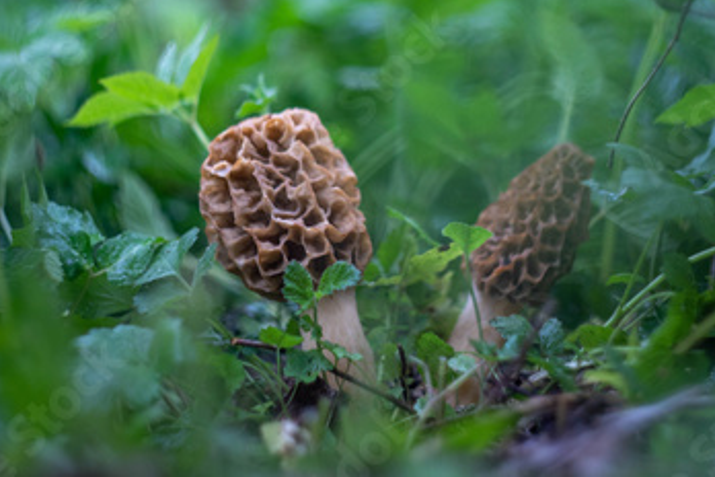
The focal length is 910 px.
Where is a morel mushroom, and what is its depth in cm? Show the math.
Position in the image: (288, 214)
Edge pixels: (243, 122), (366, 375)
Size in the image = sqrt((366 - 243)^2 + (375 - 122)^2) = 281 px
Actual size ≈ 10.4 cm
Depth = focal length * actual size / size in the image = 910 * 10.4 / 281 = 33.7 cm
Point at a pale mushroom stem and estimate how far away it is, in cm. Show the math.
Position in the image: (477, 334)
Edge pixels: (461, 404), (487, 295)
Size in the image = sqrt((487 - 461)^2 + (404 - 295)^2) = 112 px
Actual size ≈ 4.4 cm
Depth = focal length * actual size / size in the image = 910 * 4.4 / 112 = 35.8 cm
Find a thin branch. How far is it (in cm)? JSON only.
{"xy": [676, 29], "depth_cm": 31.4}
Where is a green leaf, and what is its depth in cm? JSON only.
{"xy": [705, 103], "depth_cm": 33.8}
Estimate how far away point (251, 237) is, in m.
0.336
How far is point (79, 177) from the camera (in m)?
0.415
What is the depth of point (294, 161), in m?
0.338
